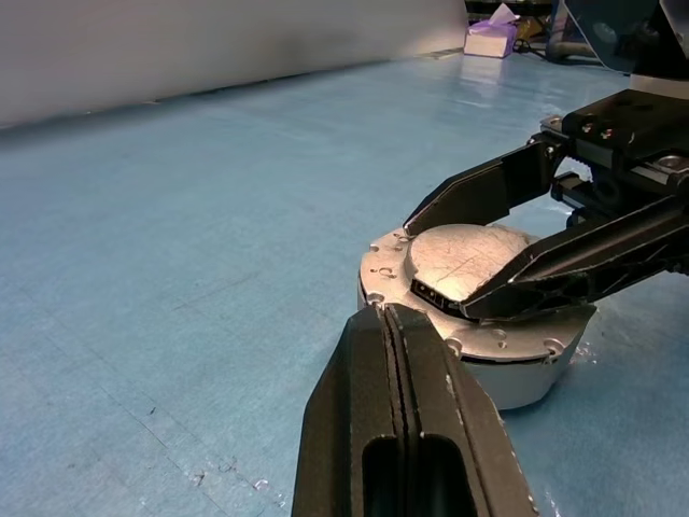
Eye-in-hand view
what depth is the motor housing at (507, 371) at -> I'd estimate 5.2 in.
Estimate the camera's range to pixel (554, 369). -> Its depth is about 5.5 in.
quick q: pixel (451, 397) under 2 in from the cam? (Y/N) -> N.
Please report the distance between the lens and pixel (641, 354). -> It's roughly 7.2 in from the lens.
